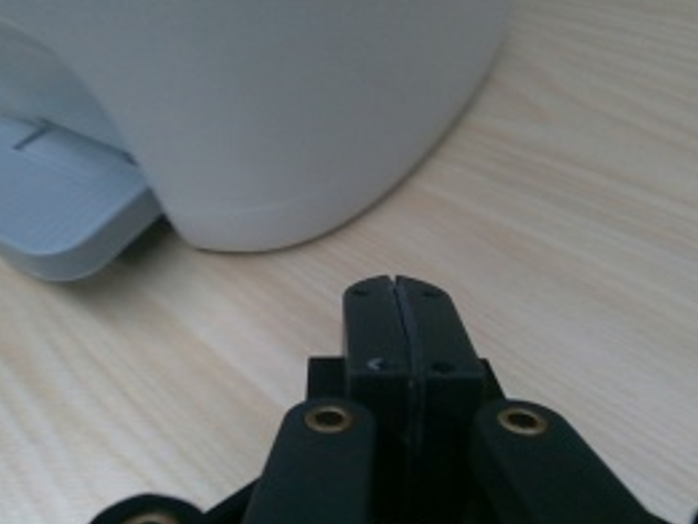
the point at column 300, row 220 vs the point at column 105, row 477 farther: The point at column 300, row 220.
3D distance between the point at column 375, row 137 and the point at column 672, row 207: 88 mm.
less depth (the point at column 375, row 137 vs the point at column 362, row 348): The point at column 362, row 348.
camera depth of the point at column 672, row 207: 168 mm.
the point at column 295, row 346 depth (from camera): 150 mm.
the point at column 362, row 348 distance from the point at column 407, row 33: 99 mm.
